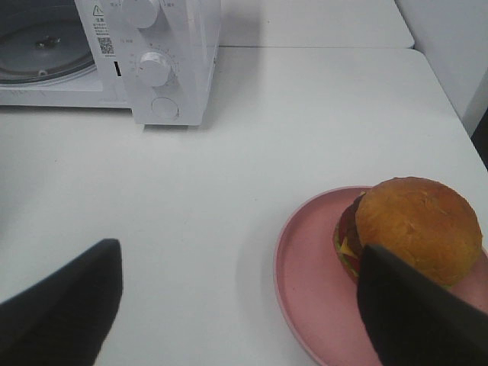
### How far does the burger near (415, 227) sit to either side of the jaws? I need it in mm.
135 mm to the right

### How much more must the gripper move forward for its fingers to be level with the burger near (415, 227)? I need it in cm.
roughly 15.6 cm

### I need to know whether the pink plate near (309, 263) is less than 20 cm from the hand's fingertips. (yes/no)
no

